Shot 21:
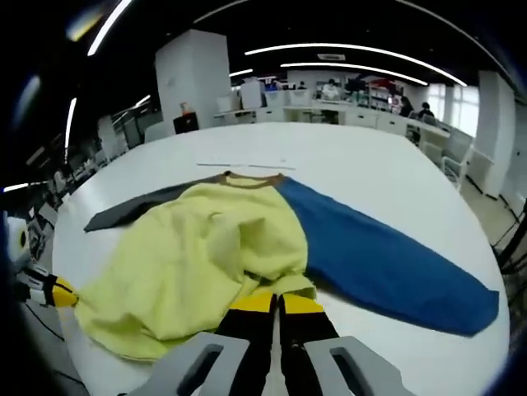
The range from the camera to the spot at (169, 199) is 30.8 cm.
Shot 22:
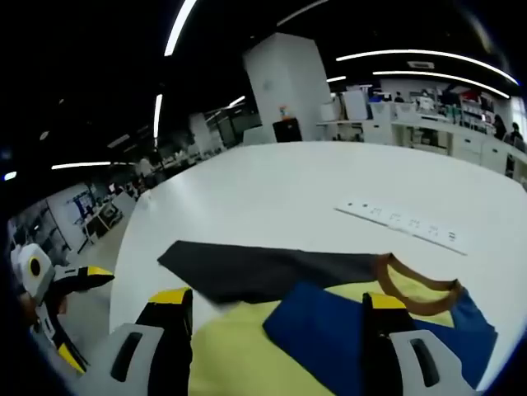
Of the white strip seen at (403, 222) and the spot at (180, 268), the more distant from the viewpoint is the spot at (180, 268).
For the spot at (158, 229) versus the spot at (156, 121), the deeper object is the spot at (156, 121).
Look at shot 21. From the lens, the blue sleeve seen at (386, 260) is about 16.0 cm away.
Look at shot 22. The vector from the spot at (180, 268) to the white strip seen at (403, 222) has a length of 44.2 cm.
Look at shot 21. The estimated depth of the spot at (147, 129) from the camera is 136.8 cm.
